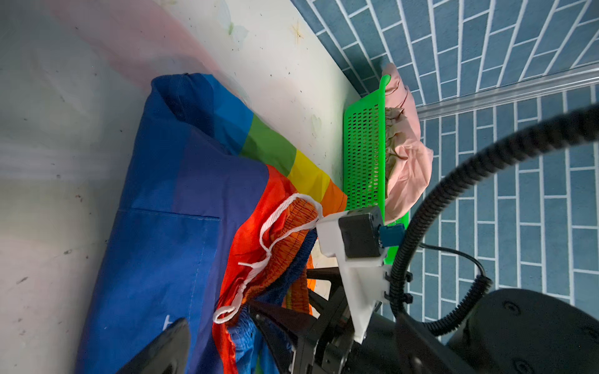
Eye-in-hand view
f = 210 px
1. Say the depth of point (273, 12). [millimeters] Digits only.
292
2. Find the depth of point (294, 231). [millimeters] Digits only.
213
3. distance camera point (323, 354)
[millimeters] Digits only.
147
